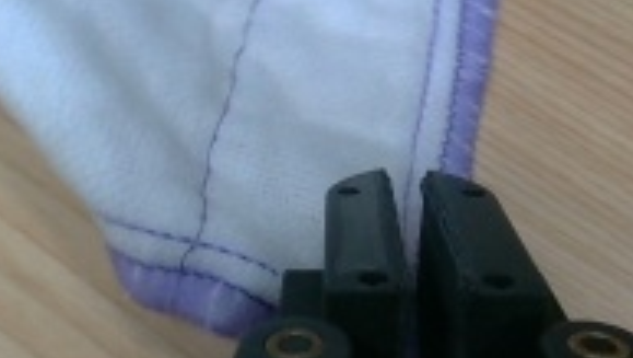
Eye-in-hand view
Operator: From the camera's point of view, is point <159, 129> more than 0.05 m away? (yes/no)
Robot: Yes.
Operator: What distance is point <21, 218> from the camera at (m)?
Robot: 0.114 m.
Operator: What's the front-to-back distance from point <349, 290> to point <201, 182>, relative to the camera (m)?
Robot: 0.028 m.
Operator: How far into the scene is point <300, 234>, counting from the camera (m)?
Robot: 0.098 m.
Operator: How far from the camera would you say point <473, 24> is (m)?
Robot: 0.132 m.
Operator: How far does point <621, 149> lie from the point of view of this shot (m)?
Robot: 0.128 m.
